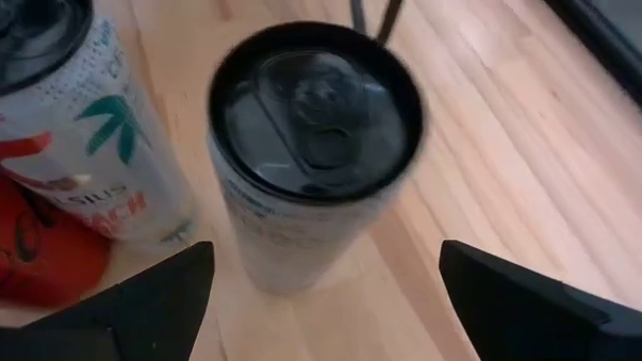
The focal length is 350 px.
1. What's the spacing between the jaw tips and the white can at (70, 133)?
8.5 centimeters
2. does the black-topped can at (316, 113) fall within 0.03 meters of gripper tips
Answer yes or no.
No
